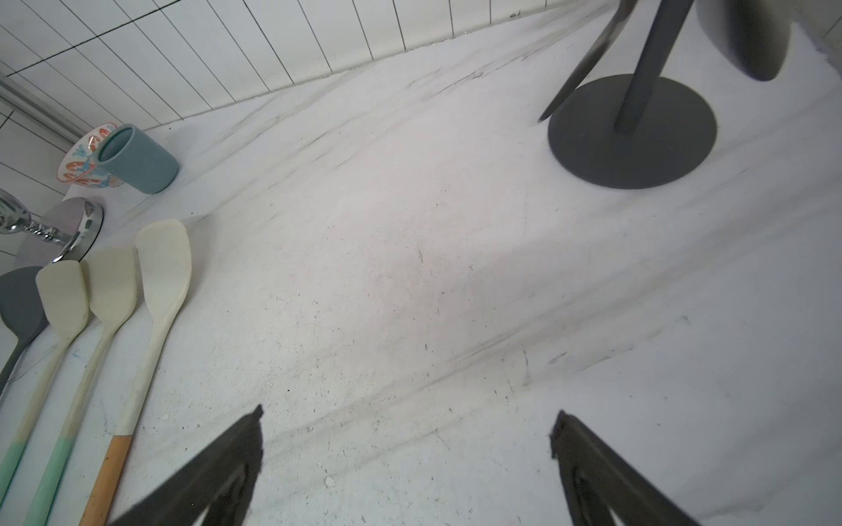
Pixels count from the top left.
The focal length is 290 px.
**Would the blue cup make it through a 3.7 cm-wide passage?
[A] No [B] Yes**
A

